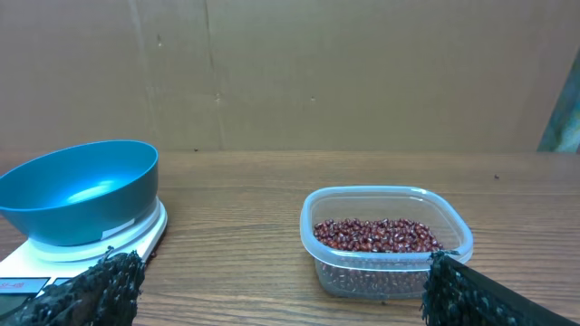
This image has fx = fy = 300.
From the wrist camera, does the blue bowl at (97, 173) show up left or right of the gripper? Confirmed: left.
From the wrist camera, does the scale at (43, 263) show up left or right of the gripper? Confirmed: left.
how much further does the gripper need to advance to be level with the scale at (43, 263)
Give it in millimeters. Roughly 167 mm.
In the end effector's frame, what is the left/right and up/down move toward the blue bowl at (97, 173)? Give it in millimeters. Move the gripper 270 mm to the left and 115 mm down.
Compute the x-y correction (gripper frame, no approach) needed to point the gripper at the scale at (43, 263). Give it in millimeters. To center the scale at (43, 263) on the tool axis, the gripper moves 265 mm to the left and 160 mm down.
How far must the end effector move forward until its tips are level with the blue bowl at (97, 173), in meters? Approximately 0.294 m.
